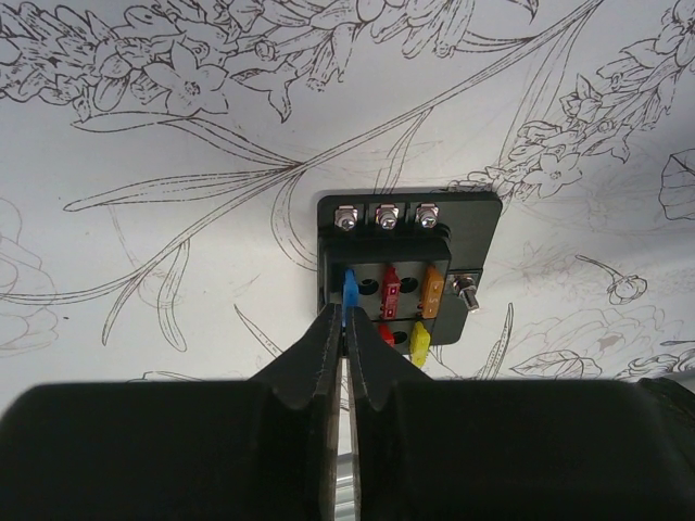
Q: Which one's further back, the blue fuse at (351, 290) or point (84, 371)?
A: point (84, 371)
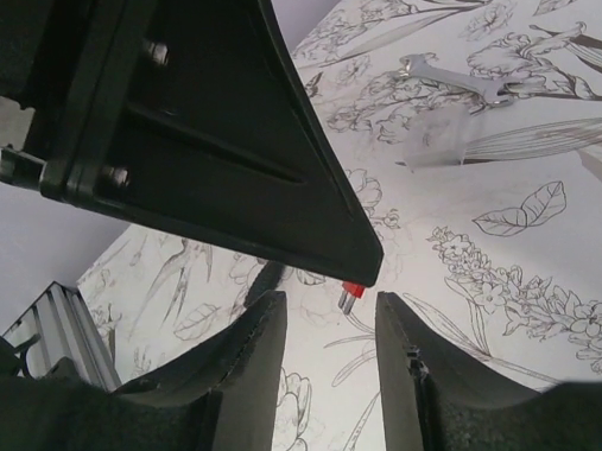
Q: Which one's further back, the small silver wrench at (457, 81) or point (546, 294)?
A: the small silver wrench at (457, 81)
